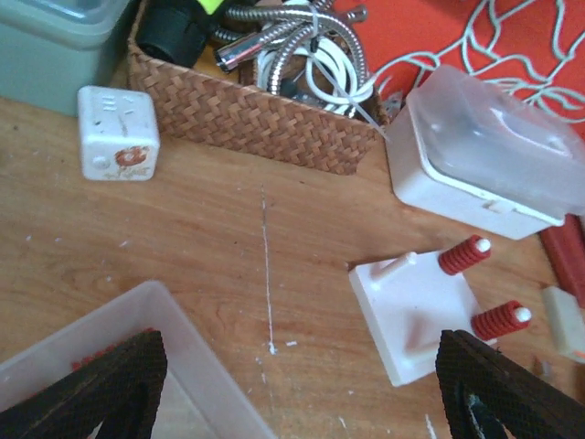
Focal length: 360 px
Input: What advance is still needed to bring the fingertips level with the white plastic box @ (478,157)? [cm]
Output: The white plastic box @ (478,157): 33.1 centimetres.
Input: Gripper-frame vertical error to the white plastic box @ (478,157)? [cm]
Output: Shift 3.6 centimetres down.
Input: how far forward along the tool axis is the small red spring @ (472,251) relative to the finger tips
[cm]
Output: Roughly 27.2 centimetres ahead of the tips.
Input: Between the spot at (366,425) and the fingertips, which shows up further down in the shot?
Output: The spot at (366,425) is further down in the shot.
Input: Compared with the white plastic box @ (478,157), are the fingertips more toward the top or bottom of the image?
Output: The fingertips are closer to the bottom edge than the white plastic box @ (478,157).
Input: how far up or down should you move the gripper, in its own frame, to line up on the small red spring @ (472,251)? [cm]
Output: Shift 12.5 centimetres down.
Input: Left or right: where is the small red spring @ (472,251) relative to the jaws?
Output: Right!
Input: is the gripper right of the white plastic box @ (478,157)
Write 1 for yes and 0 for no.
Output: 0
